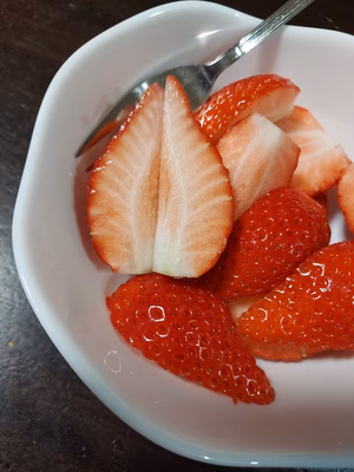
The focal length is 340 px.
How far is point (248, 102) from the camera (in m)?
0.119
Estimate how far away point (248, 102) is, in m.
0.119
